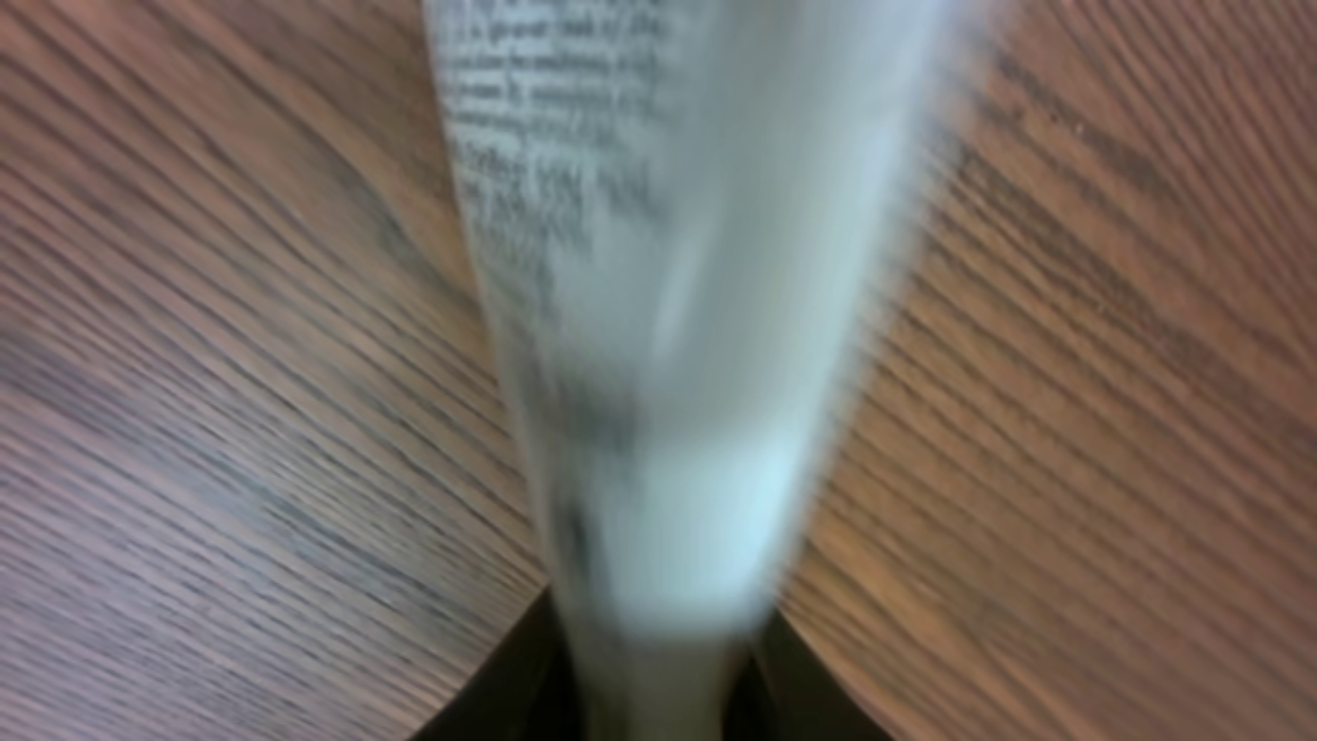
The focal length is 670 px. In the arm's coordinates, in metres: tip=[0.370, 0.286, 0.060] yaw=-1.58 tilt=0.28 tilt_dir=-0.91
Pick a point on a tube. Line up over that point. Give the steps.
Tube: at (680, 132)
Where the gripper would land: (593, 449)
Gap right in the picture ~ 0.019 m
Gap up in the picture ~ 0.070 m
Picture right, in the arm's axes = (cos(yaw), sin(yaw)) = (cos(-1.58), sin(-1.58)) = (-0.009, -1.000)
Picture up, in the arm's axes = (-sin(yaw), cos(yaw)) = (1.000, -0.009)
Move = gap right * picture right + gap up * picture up = 0.019 * (-0.009, -1.000) + 0.070 * (1.000, -0.009) = (0.070, -0.020) m
New position = tip + move = (0.370, 0.286) + (0.070, -0.020) = (0.440, 0.266) m
Distance to move = sqrt(0.070**2 + (-0.020)**2) = 0.073 m
Lined up before moving (within 0.02 m)? 0.073 >= 0.02, so no
